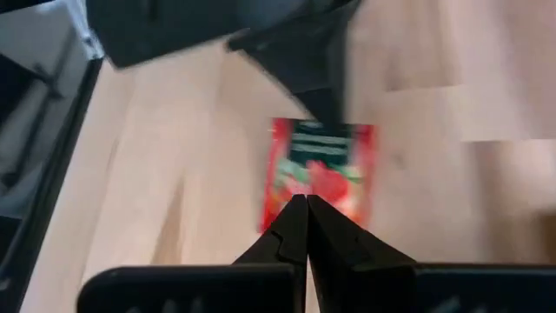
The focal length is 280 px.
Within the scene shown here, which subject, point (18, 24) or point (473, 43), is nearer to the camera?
point (473, 43)

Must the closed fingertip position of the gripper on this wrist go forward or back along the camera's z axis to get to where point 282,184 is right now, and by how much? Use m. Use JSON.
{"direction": "forward", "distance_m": 0.070}

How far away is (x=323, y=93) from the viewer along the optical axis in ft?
0.48

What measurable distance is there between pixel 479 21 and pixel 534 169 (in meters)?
0.11

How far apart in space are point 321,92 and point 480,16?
139 millimetres

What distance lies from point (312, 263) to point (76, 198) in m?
0.23

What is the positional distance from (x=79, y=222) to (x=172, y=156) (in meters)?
0.09

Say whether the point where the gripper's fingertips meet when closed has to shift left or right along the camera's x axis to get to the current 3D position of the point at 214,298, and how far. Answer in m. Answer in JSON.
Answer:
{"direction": "left", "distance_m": 0.019}

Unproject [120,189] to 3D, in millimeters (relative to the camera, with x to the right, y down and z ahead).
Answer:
(-132, 26, 226)

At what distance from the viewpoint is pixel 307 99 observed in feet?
0.49

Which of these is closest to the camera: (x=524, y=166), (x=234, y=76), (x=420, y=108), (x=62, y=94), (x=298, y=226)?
(x=298, y=226)

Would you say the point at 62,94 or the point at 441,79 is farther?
the point at 62,94

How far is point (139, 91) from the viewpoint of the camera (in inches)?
10.23

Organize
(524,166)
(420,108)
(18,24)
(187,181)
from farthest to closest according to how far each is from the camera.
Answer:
(18,24)
(187,181)
(420,108)
(524,166)

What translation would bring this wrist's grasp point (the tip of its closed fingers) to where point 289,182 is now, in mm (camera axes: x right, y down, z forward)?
(-7, -3, 69)

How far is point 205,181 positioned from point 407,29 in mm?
184

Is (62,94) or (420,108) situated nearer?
(420,108)

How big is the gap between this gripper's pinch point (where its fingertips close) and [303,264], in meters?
0.05

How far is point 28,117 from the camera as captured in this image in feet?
0.96

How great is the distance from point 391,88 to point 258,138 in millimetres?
99

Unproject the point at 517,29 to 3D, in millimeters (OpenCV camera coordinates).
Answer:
(151, -82, 181)

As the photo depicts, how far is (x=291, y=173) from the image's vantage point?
17.9 cm

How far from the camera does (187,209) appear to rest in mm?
203

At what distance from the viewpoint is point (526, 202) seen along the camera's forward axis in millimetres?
148

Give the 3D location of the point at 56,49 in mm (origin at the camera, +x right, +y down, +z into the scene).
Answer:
(-263, -125, 323)

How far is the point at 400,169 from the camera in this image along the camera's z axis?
0.562 ft

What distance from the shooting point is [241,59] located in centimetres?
23.8
